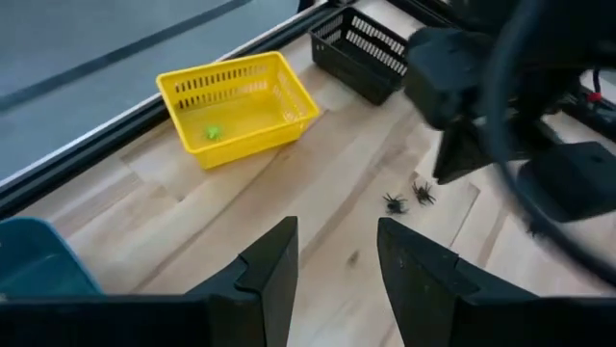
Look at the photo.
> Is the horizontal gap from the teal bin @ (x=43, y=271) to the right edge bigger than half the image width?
Yes
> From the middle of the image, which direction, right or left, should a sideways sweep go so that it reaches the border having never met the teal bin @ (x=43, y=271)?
Right
